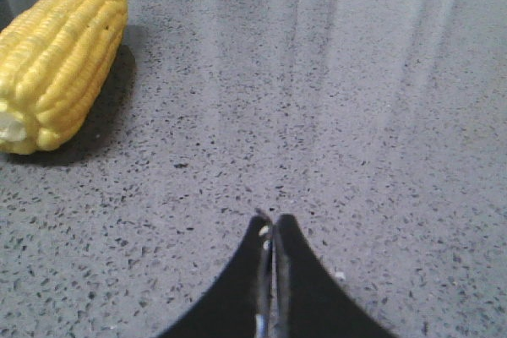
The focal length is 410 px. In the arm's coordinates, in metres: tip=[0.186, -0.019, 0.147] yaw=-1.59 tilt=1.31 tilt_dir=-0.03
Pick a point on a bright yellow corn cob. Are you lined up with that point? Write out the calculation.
Bright yellow corn cob: at (58, 61)
Where the gripper would land if lowered vertically: (272, 320)
Error right in the image ~ -0.095 m
Error up in the image ~ 0.095 m
Image right, in the arm's axes = (cos(yaw), sin(yaw)) = (cos(-1.59), sin(-1.59)) = (-0.019, -1.000)
Image up, in the arm's axes = (-sin(yaw), cos(yaw)) = (1.000, -0.019)
Move = error right * image right + error up * image up = -0.095 * (-0.019, -1.000) + 0.095 * (1.000, -0.019) = (0.097, 0.093) m
New position = tip + move = (0.186, -0.019) + (0.097, 0.093) = (0.283, 0.074) m
Distance to move = sqrt(0.097**2 + 0.093**2) = 0.134 m
Lined up (within 0.02 m)? 0.134 >= 0.02, so no
